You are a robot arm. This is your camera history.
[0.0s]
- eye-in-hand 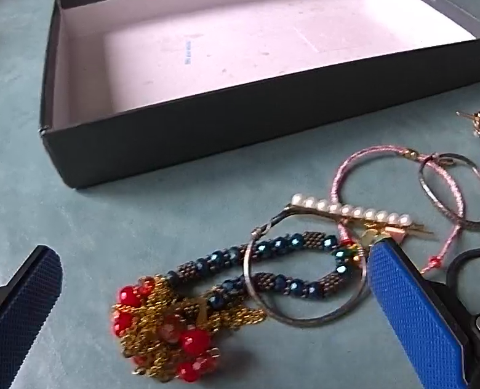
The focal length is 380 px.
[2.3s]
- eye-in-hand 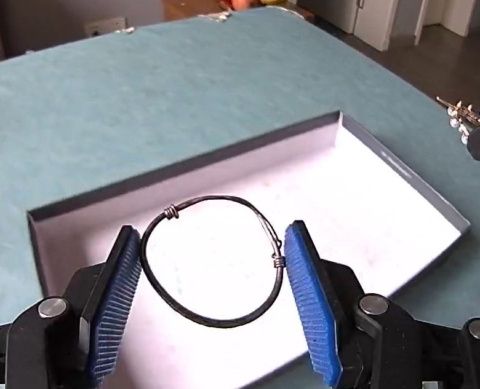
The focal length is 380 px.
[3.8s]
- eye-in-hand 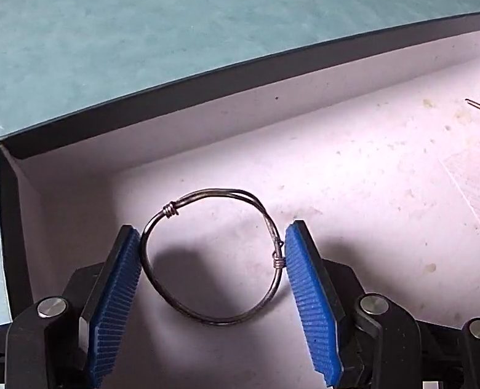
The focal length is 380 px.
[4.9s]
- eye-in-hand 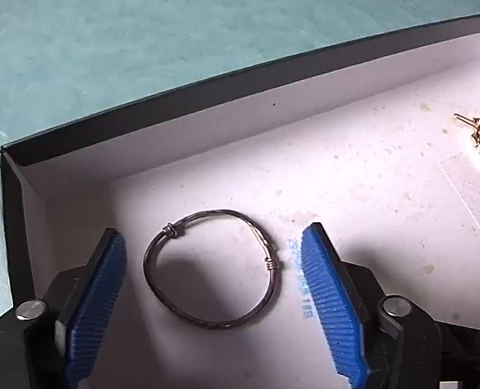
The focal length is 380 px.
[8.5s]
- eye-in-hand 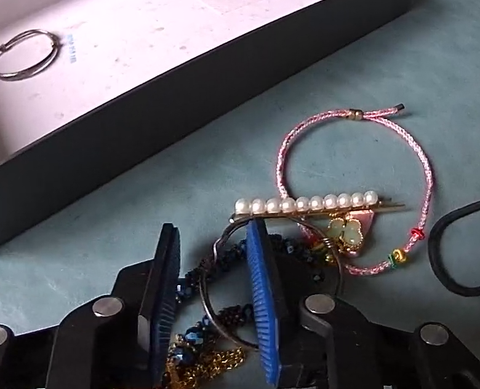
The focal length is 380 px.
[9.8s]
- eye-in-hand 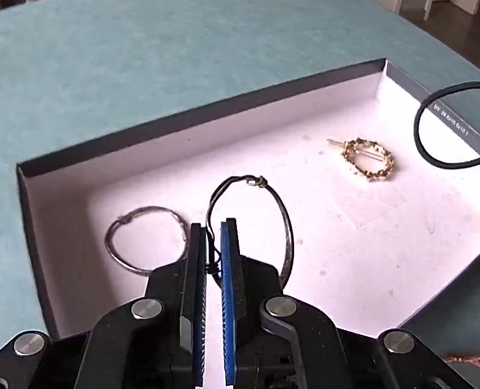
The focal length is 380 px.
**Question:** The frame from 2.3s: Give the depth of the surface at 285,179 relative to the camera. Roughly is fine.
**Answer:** ~34 centimetres

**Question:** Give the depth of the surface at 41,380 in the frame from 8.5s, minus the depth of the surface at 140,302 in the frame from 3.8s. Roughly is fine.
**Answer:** -6 centimetres

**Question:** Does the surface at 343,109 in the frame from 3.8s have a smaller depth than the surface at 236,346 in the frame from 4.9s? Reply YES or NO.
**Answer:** NO

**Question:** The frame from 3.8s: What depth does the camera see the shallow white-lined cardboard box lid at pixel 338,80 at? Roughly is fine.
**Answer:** ~16 centimetres

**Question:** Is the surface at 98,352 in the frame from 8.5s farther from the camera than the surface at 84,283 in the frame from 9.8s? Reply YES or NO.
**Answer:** NO

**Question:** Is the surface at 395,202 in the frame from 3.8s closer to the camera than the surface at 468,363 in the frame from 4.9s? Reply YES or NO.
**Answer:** NO

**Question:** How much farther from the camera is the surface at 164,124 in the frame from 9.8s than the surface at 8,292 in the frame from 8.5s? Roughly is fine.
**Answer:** 10 centimetres

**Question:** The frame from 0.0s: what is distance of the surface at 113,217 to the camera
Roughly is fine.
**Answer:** ~17 centimetres

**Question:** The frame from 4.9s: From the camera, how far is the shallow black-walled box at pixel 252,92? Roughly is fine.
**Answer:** ~15 centimetres

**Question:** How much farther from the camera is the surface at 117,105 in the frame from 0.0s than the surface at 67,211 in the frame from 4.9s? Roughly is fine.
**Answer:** 7 centimetres

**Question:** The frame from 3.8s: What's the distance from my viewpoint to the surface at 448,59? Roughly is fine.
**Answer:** ~19 centimetres

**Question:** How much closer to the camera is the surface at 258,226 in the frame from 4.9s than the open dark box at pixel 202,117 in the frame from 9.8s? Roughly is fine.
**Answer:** 9 centimetres

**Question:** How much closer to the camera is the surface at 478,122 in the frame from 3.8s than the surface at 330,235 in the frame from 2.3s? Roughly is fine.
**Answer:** 12 centimetres

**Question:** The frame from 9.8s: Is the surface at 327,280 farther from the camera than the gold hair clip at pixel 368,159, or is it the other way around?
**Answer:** the gold hair clip at pixel 368,159

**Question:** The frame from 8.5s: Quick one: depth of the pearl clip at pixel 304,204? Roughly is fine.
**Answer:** ~14 centimetres

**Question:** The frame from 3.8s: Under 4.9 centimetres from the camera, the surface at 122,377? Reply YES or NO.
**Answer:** NO

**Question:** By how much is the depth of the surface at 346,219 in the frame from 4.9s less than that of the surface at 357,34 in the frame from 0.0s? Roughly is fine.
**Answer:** 12 centimetres

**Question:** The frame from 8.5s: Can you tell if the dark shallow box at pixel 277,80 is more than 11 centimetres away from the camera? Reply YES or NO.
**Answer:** YES

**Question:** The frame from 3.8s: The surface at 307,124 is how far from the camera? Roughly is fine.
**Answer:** ~17 centimetres

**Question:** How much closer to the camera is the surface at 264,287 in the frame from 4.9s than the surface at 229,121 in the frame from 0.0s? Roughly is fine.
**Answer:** 4 centimetres

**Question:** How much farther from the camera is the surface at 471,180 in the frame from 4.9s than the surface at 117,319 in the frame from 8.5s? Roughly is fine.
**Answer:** 8 centimetres

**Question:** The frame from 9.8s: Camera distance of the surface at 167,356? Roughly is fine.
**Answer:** ~8 centimetres

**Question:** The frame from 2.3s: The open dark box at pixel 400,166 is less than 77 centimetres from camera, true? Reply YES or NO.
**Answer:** YES

